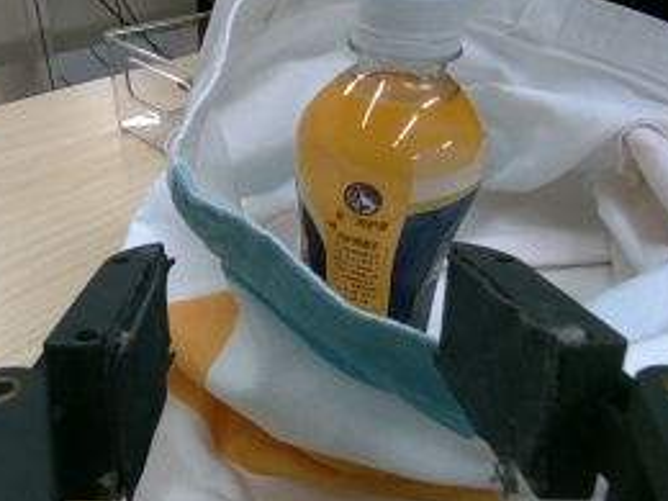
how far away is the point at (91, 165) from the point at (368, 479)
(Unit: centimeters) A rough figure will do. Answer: Approx. 31 centimeters
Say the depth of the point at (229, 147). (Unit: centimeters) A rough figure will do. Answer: Approx. 25 centimeters
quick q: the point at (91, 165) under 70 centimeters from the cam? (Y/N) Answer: Y
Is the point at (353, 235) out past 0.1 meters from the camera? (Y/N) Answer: Y
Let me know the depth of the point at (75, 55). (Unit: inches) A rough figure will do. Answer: Approx. 61 inches
